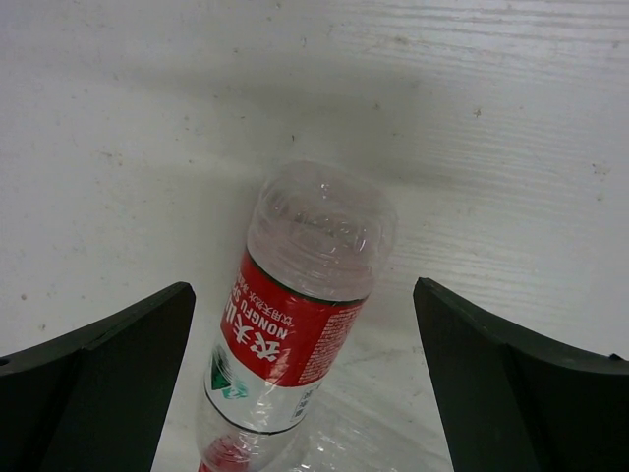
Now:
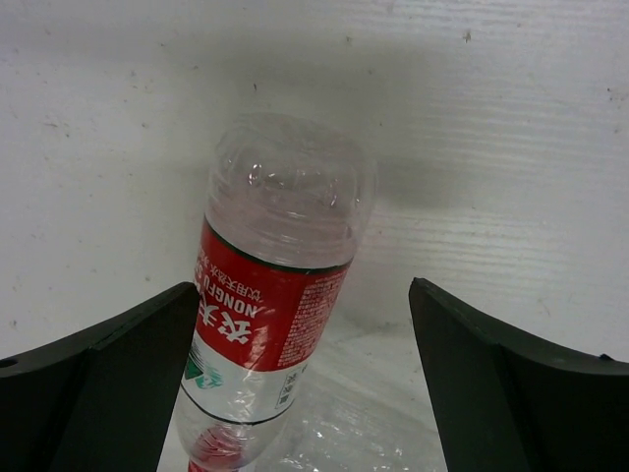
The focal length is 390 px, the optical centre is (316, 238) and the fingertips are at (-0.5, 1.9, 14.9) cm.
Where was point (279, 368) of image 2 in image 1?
[299, 384]
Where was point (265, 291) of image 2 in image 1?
[296, 318]
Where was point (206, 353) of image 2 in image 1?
[236, 367]
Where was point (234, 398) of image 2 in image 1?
[256, 409]
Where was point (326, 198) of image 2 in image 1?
[354, 243]
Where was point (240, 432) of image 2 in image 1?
[256, 440]
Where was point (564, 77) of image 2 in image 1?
[557, 151]
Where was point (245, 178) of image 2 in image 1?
[285, 219]
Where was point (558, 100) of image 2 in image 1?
[551, 170]
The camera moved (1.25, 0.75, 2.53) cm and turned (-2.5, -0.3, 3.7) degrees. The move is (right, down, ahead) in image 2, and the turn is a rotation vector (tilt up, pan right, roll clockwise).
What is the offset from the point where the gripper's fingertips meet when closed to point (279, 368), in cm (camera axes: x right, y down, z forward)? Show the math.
Same point in image 1: (299, 384)
Lens distortion: small
Corrected for the turn = (299, 384) rotated by (2.5, 0.3, -3.7) degrees = (310, 366)
Parallax in x = 310 − 279 = 31 px
Pixels from centre = 310 − 316 = -6 px
Depth = (focal length × move right − pixels from centre × move ahead) / parallax = (390 × 1.25 − (-6) × 2.53) / 31 = (487.5 − (-15.18)) / 31 = 502.68 / 31 = 16.2 cm
Right of the camera = (x − centre x) × depth / focal length = (279 − 316) × 16.2 / 390 = -1.5 cm
Down from the camera = (y − centre y) × depth / focal length = (368 − 238) × 16.2 / 390 = 5.4 cm
From the fingertips = (right, down, depth) − fingertips = (-1.5, 5.4, 16.2) − (-0.5, 1.9, 14.9) = (-1.0, 3.5, 1.3) cm
Would closing now pinch that exact spot? no
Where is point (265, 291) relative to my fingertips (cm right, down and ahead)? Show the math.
Same point in image 1: (296, 318)
Lens distortion: small
Corrected for the turn = (296, 318) rotated by (2.5, 0.3, -3.7) degrees = (303, 301)
Parallax in x = 303 − 265 = 38 px
Pixels from centre = 303 − 316 = -13 px
Depth = (focal length × move right − pixels from centre × move ahead) / parallax = (390 × 1.25 − (-13) × 2.53) / 38 = (487.5 − (-32.89)) / 38 = 520.39 / 38 = 13.7 cm
Right of the camera = (x − centre x) × depth / focal length = (265 − 316) × 13.7 / 390 = -1.8 cm
Down from the camera = (y − centre y) × depth / focal length = (291 − 238) × 13.7 / 390 = 1.9 cm
From the fingertips = (right, down, depth) − fingertips = (-1.8, 1.9, 13.7) − (-0.5, 1.9, 14.9) = (-1.3, 0.0, -1.2) cm
Would closing now pinch that exact spot? yes
